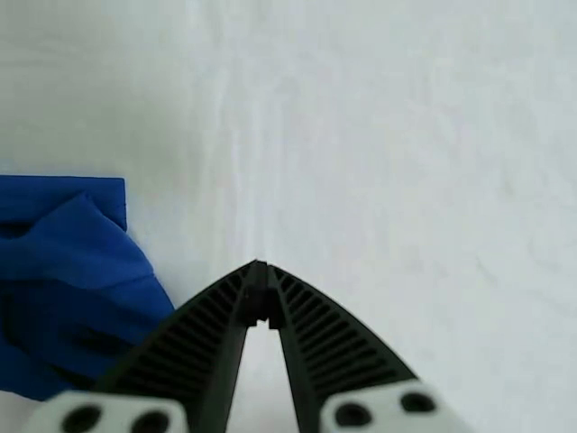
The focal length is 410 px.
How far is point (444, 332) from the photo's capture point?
0.187m

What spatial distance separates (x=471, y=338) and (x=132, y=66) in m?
0.191

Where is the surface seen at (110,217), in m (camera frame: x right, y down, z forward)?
(-0.078, 0.001, 0.178)

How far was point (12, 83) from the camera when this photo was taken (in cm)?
17.6

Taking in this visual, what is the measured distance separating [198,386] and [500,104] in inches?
6.07

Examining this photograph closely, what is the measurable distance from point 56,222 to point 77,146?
3.5 cm

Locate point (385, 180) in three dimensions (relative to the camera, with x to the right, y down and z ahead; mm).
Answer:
(41, -15, 174)

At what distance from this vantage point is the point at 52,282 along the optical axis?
6.87 inches

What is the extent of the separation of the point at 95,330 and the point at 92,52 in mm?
120

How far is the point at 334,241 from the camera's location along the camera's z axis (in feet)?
0.595

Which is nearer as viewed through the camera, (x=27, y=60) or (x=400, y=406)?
(x=400, y=406)

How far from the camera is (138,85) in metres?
0.172

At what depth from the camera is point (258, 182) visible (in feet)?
0.584

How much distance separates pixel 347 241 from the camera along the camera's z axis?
0.594ft

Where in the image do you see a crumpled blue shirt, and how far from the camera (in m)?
[68, 271], 0.167 m

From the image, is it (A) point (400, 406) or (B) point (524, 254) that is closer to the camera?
(A) point (400, 406)

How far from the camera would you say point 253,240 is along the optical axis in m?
0.184

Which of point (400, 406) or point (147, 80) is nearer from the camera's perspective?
point (400, 406)
